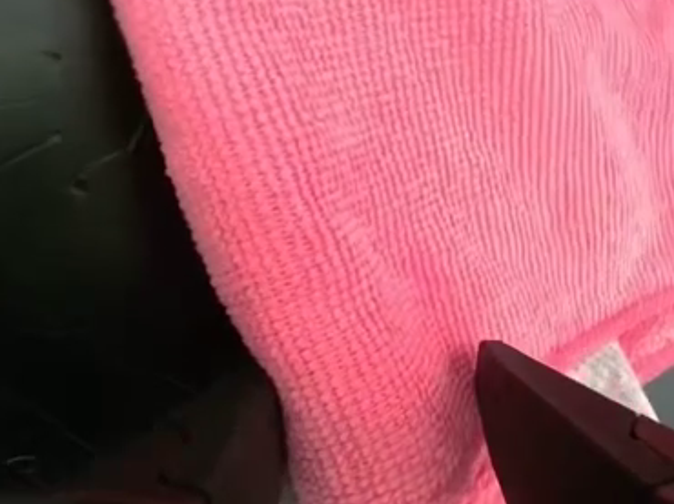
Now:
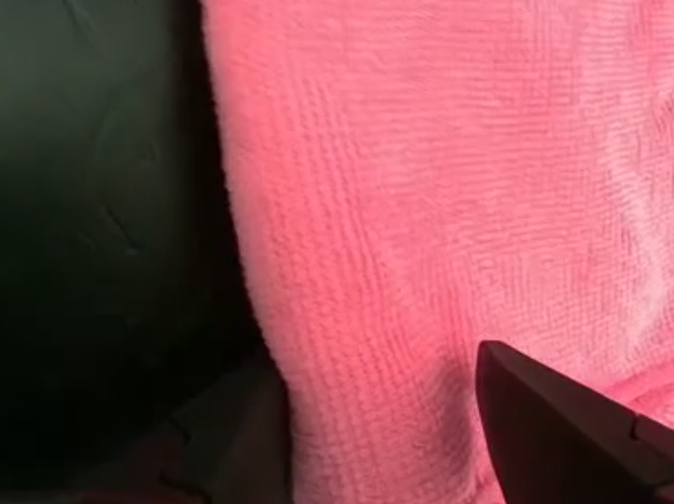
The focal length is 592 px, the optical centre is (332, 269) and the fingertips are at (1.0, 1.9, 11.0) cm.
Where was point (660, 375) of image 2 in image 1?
[652, 305]
